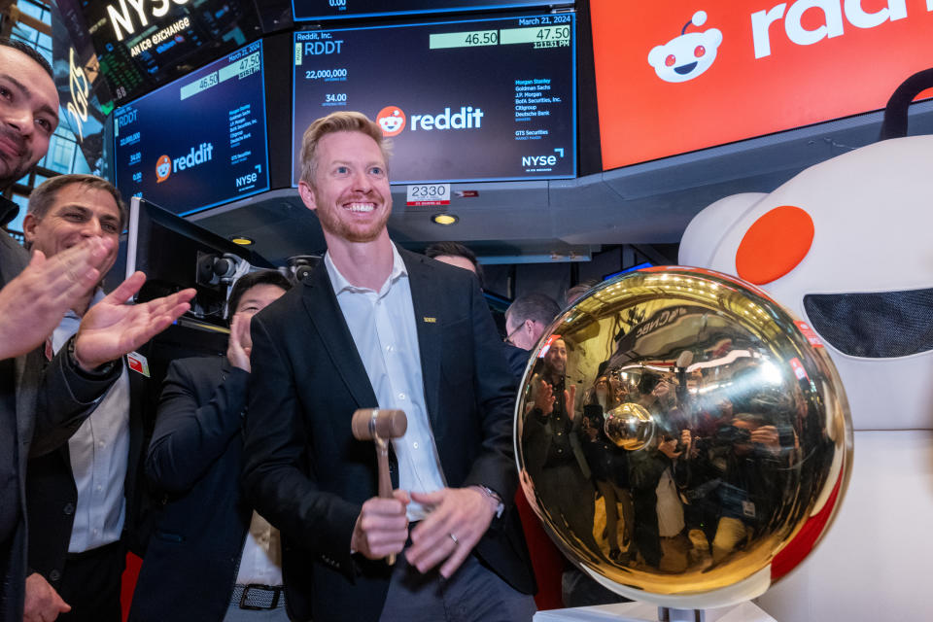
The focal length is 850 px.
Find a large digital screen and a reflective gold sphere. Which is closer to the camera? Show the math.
Large digital screen: pixel (451, 94), depth ≈ 376.8 cm
Reflective gold sphere: pixel (681, 436), depth ≈ 114.6 cm
Depths: 114.6 < 376.8
Closer to the camera: reflective gold sphere
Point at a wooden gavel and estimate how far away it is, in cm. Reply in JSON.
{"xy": [381, 435], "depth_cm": 145.1}
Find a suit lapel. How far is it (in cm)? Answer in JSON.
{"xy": [426, 327], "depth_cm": 193.0}
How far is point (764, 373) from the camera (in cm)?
113.6
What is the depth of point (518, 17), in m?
3.72
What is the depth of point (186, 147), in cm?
439.5
